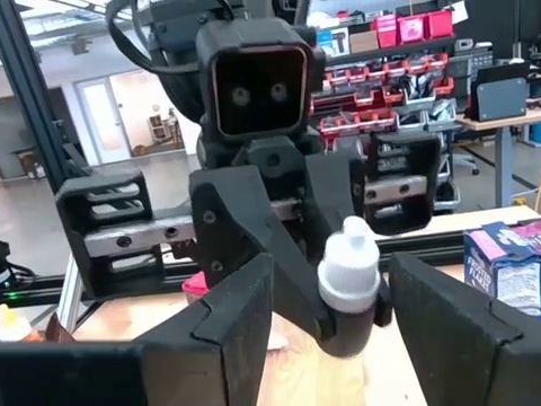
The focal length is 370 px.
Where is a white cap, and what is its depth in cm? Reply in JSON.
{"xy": [349, 276], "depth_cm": 10.1}
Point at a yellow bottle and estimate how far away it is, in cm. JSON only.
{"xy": [16, 331], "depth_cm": 38.8}
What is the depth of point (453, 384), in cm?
7.1
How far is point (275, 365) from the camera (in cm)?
39.9
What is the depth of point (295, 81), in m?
0.17
